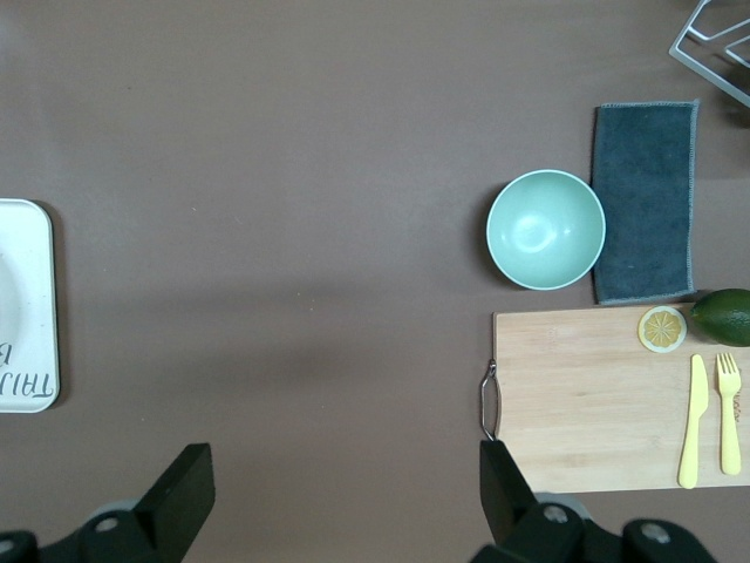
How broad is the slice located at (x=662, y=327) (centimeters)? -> ~5.9 centimeters
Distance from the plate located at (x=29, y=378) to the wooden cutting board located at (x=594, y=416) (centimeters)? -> ~71.2 centimeters
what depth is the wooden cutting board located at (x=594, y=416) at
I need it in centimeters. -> ~56.4 centimeters
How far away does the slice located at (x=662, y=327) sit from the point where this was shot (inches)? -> ~21.7 inches
